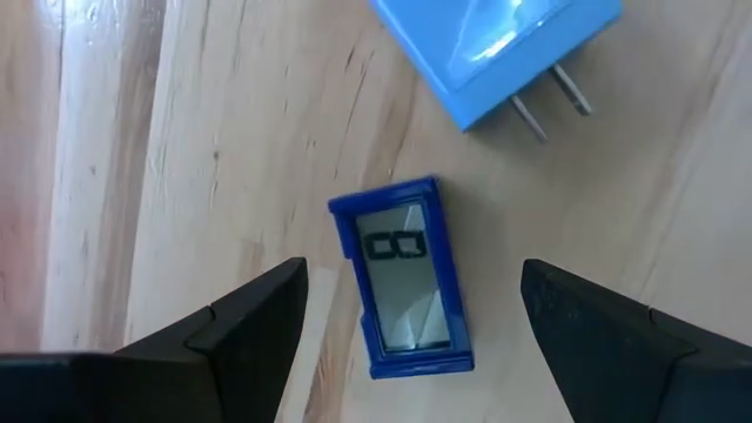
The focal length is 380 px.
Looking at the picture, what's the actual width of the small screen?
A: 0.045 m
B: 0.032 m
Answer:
B
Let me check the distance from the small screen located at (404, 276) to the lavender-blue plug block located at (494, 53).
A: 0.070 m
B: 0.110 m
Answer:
A
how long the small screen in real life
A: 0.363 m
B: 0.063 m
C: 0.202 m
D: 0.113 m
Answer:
B
